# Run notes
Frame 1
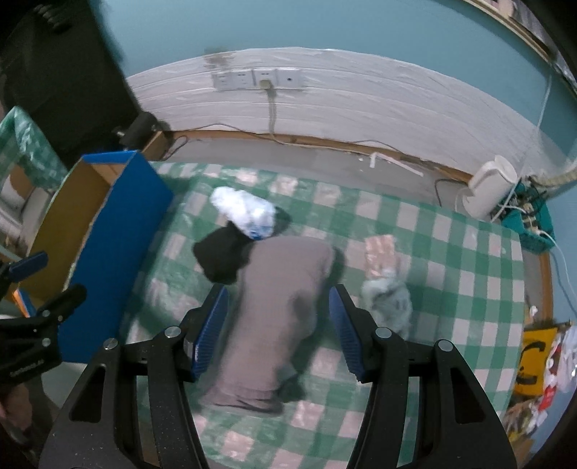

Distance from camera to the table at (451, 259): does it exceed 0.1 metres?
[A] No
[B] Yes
[B]
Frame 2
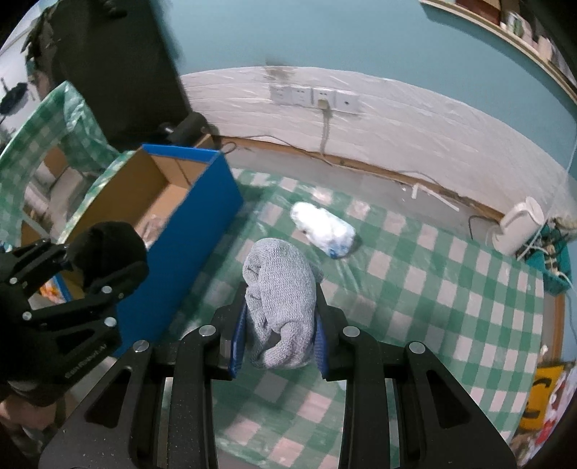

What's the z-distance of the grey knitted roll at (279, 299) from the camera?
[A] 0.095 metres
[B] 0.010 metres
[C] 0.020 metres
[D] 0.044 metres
[A]
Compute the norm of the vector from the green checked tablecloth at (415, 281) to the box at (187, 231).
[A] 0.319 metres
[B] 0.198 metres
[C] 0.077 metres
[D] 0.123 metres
[A]
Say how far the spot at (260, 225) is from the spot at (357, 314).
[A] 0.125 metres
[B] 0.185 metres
[B]
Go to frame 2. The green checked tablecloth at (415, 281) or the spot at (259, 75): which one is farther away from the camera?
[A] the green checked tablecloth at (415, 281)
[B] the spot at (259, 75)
[B]
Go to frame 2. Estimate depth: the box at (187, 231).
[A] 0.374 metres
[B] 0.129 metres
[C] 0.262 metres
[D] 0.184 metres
[C]
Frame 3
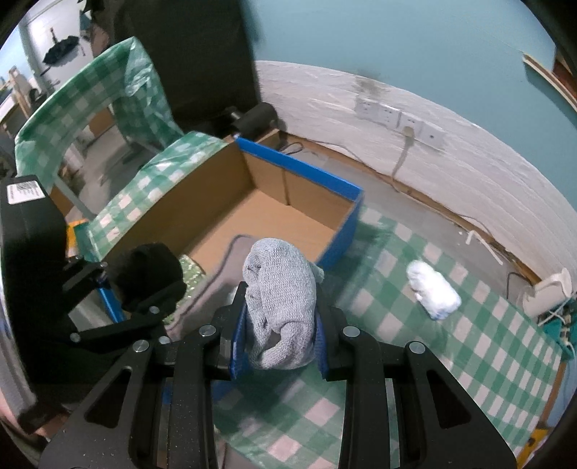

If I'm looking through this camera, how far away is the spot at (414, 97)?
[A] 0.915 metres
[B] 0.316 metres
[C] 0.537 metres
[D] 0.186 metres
[C]
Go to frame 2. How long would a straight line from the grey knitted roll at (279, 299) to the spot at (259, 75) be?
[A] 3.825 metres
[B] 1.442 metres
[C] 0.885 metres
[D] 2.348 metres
[C]
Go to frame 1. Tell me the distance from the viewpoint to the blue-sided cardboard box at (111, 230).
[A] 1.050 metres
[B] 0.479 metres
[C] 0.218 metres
[C]
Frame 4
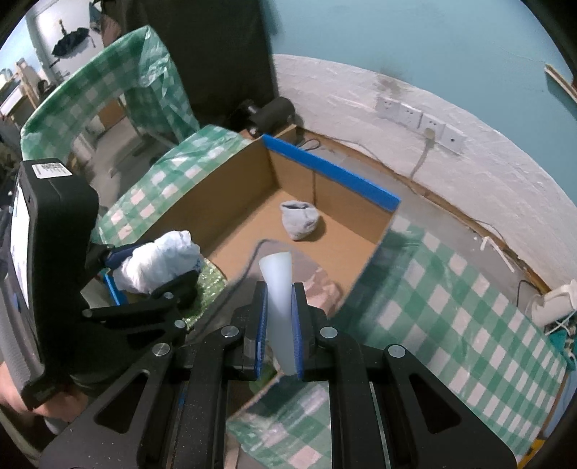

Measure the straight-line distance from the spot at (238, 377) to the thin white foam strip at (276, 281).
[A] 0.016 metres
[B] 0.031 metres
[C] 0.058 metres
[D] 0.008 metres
[C]
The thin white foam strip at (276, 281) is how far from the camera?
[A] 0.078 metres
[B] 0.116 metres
[B]
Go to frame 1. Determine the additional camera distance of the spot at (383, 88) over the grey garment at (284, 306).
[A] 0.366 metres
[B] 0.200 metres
[A]
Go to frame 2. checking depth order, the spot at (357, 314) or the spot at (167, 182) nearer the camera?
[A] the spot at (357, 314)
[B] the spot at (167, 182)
[A]
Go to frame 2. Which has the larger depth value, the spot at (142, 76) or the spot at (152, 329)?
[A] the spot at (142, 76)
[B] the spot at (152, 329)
[A]
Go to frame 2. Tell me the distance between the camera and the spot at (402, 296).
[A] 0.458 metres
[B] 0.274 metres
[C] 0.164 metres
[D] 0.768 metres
[B]
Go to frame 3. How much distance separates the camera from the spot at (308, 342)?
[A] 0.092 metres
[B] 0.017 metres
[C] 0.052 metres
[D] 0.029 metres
[A]
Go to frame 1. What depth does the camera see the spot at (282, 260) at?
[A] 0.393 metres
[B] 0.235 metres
[B]
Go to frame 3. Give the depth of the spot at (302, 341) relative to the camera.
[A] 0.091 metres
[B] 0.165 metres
[A]
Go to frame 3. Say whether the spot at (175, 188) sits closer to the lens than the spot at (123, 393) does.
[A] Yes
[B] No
[B]
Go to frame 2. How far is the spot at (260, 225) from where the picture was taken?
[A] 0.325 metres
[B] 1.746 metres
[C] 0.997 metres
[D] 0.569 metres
[A]
